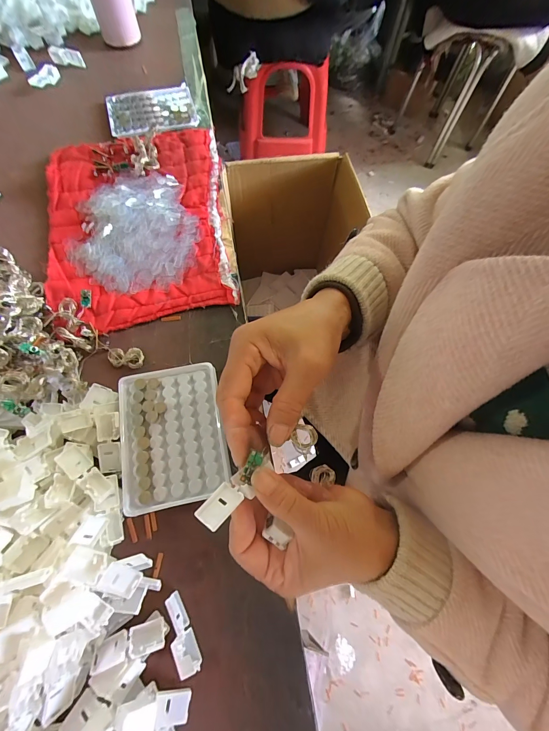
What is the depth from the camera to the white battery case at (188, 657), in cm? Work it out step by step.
Edge pixels: (180, 633), (193, 676)
Actual size across the view ≈ 3.6 cm
Size in pixels = sqrt((193 - 180)^2 + (676 - 633)^2) = 45 px
Focal length ≈ 310 px
Depth = focal length * actual size / size in pixels = 310 * 3.6 / 45 = 24.8 cm
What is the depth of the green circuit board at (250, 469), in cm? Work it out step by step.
Edge pixels: (259, 451), (243, 484)
Actual size across the view ≈ 2.4 cm
Size in pixels = sqrt((259 - 243)^2 + (484 - 451)^2) = 37 px
Depth = focal length * actual size / size in pixels = 310 * 2.4 / 37 = 20.1 cm
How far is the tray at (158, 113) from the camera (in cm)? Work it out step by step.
Edge pixels: (108, 119), (194, 104)
Actual size across the view ≈ 13.6 cm
Size in pixels = sqrt((194 - 108)^2 + (119 - 104)^2) = 87 px
Depth = focal length * actual size / size in pixels = 310 * 13.6 / 87 = 48.5 cm
